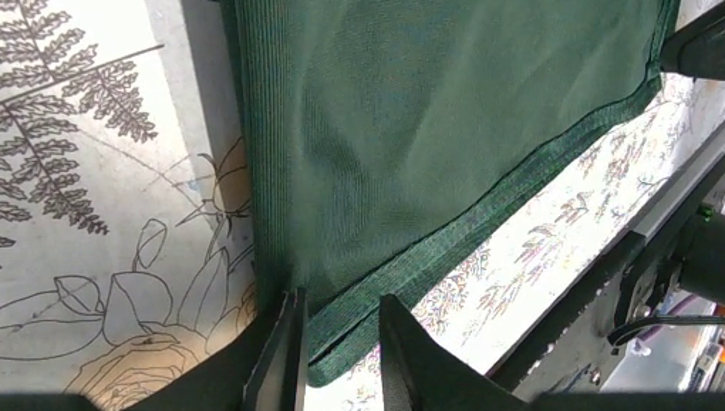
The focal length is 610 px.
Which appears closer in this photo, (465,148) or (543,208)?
(465,148)

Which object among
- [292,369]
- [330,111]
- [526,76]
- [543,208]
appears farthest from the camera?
[543,208]

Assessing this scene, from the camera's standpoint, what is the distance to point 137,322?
0.398 ft

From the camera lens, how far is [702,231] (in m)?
0.434

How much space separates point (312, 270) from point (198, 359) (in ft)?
0.114

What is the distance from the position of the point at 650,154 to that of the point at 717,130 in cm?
17.5

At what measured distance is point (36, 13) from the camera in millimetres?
89

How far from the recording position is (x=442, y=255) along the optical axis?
20.2 cm

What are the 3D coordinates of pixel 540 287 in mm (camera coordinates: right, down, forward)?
(85, 39, 292)

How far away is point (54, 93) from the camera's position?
0.311 ft

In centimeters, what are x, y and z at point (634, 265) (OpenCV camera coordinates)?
(17.3, 3.8, 39.1)

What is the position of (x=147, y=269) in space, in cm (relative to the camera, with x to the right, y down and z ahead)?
(-4.3, 1.3, 11.9)

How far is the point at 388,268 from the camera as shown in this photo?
0.181 metres

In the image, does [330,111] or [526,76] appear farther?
[526,76]

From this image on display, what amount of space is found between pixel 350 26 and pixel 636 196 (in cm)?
27.7

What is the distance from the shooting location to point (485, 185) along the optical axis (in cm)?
21.2

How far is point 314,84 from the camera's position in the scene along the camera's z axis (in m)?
0.134

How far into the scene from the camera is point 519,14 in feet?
0.623

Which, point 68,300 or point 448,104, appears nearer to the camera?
point 68,300

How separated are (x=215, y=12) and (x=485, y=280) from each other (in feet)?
0.537

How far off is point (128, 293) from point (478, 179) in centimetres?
12.6

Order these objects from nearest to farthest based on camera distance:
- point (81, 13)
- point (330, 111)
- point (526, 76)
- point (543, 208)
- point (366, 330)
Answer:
point (81, 13) < point (330, 111) < point (366, 330) < point (526, 76) < point (543, 208)

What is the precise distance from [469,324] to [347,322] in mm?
92
